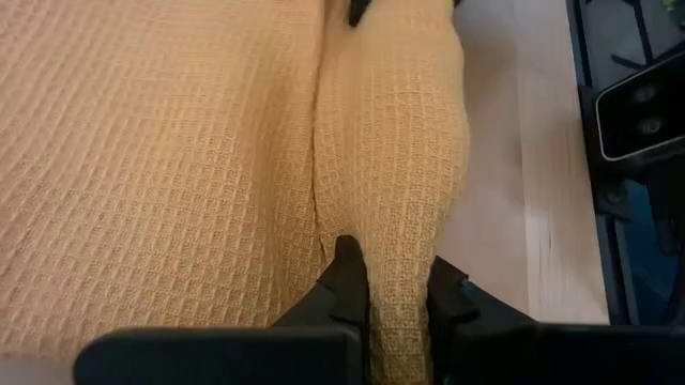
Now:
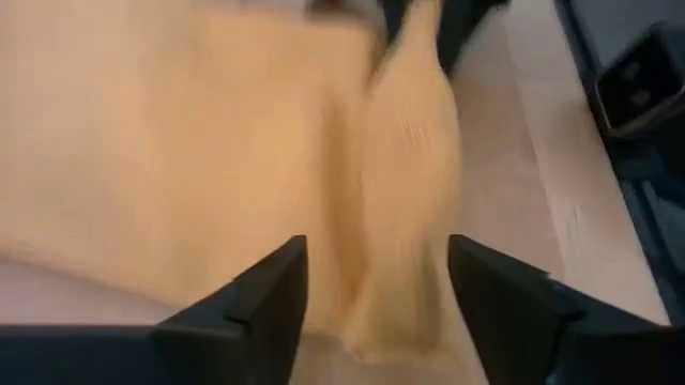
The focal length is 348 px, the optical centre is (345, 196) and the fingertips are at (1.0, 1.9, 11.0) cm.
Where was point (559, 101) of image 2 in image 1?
[554, 110]
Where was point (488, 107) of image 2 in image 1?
[482, 92]
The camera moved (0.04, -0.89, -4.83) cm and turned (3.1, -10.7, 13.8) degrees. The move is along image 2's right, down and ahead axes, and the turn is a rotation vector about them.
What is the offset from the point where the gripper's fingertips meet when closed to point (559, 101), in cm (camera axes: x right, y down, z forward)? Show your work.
In image 1: (554, 110)
Lens distortion: small
Without the rotation = (554, 110) rotated by (-3.1, 10.7, -13.8) degrees = (620, 58)
Parallax in x = 620 − 559 = 61 px
Pixels from centre = 620 − 345 = 275 px
Depth = (focal length × move right − pixels from centre × move ahead) / parallax = (348 × 0.04 − 275 × (-4.83)) / 61 = (13.92 − (-1328.25)) / 61 = 1342.17 / 61 = 22.0 cm
Right of the camera ≈ 13.7 cm
Down from the camera ≈ -6.1 cm
From the fingertips = (right, down, depth) − fingertips = (13.7, -6.1, 22.0) − (1.0, 1.9, 11.0) = (12.7, -8.0, 11.0) cm
If I closed now, would that point be between the fingertips? no
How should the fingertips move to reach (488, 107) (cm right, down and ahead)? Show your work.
In image 1: (482, 92)
Lens distortion: small
Without the rotation = (482, 92) rotated by (-3.1, 10.7, -13.8) degrees = (530, 64)
Parallax in y = 64 − 107 = -43 px
Pixels from centre = 64 − 196 = -132 px
Depth = (focal length × move down − pixels from centre × move ahead) / parallax = (348 × (-0.89) − (-132) × (-4.83)) / (-43) = (-309.72 − 637.56) / (-43) = -947.28 / (-43) = 22.0 cm
Right of the camera = (x − centre x) × depth / focal length = (488 − 345) × 22.0 / 348 = 9.0 cm
Down from the camera = (y − centre y) × depth / focal length = (107 − 196) × 22.0 / 348 = -5.6 cm
From the fingertips = (right, down, depth) − fingertips = (9.0, -5.6, 22.0) − (1.0, 1.9, 11.0) = (8.0, -7.5, 11.0) cm
If I closed now, would that point be between the fingertips? no
